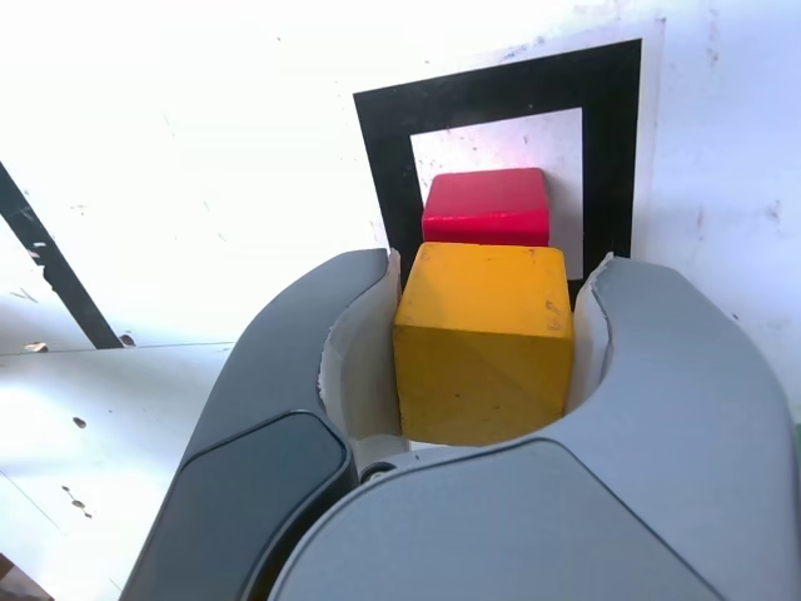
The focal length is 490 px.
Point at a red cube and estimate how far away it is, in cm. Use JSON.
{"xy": [487, 207], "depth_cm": 16.1}
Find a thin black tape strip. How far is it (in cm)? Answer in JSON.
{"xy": [49, 269], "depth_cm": 25.5}
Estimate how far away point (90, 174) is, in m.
0.218
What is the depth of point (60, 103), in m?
0.201
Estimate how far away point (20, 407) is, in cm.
33.3
